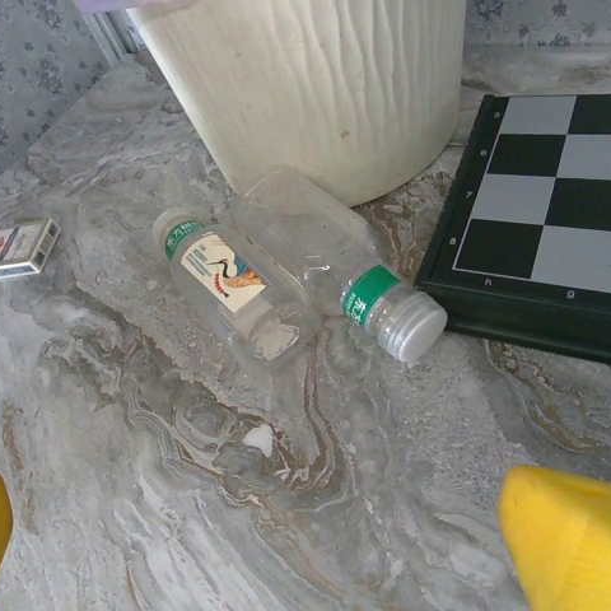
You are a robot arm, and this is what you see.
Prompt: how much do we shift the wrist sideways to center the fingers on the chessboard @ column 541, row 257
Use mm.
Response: 160 mm to the right, more or less.

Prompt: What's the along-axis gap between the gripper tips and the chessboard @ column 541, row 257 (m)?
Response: The chessboard @ column 541, row 257 is 0.187 m ahead.

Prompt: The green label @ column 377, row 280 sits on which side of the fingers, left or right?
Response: Right, judging by the image.

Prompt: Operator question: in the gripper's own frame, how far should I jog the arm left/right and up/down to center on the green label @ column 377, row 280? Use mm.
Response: It's 74 mm to the right and 39 mm down in the gripper's frame.

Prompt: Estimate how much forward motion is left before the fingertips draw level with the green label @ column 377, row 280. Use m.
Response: Close to 0.201 m.

